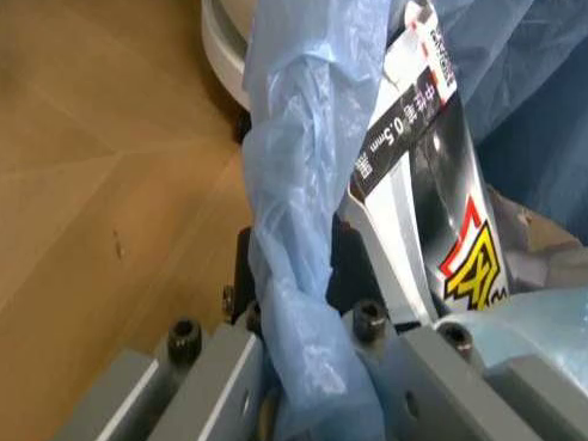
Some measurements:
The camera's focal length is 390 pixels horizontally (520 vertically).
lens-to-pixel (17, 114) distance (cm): 58.2
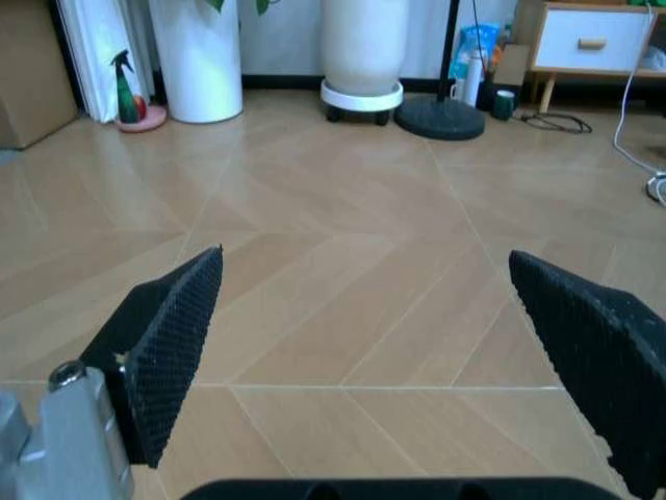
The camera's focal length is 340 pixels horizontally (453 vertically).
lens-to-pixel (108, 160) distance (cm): 126.8
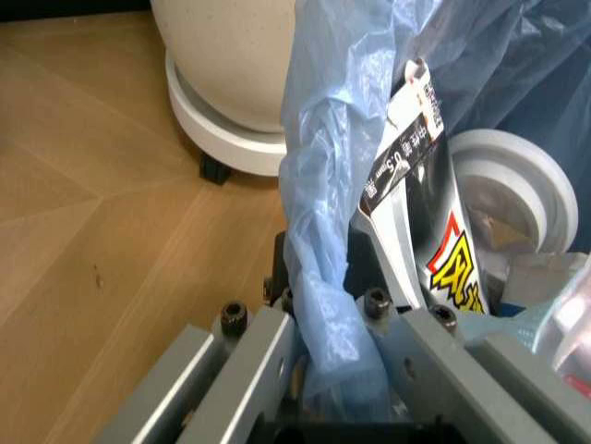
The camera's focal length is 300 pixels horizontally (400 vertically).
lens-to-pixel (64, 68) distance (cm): 66.6
